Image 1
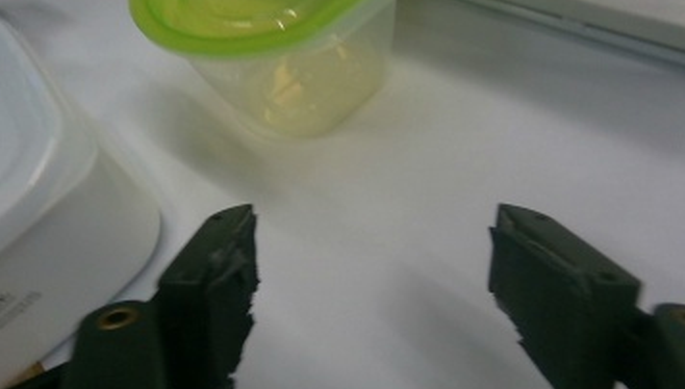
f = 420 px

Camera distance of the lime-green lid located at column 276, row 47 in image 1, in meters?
0.135
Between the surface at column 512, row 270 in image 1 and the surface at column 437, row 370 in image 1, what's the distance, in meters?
0.055
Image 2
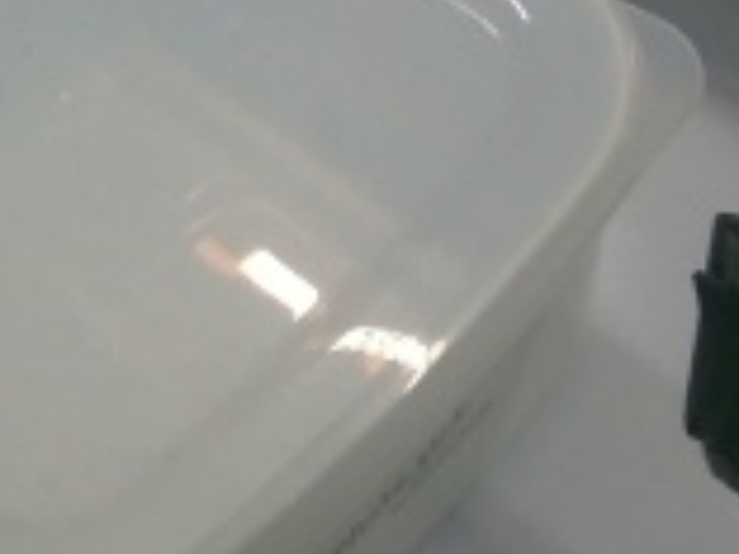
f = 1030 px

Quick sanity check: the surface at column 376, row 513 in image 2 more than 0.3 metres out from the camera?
no
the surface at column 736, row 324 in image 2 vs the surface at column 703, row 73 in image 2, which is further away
surface at column 703, row 73 in image 2
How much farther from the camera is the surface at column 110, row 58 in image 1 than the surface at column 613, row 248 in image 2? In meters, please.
0.068
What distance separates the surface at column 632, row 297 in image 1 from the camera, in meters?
0.066
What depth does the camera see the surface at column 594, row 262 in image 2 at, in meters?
0.182
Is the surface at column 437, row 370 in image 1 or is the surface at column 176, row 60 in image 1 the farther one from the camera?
surface at column 176, row 60 in image 1
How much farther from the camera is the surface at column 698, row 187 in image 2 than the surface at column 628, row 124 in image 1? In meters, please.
0.030
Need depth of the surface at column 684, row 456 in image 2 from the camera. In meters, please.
0.165
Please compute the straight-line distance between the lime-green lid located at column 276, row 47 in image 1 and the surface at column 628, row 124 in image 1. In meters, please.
0.131
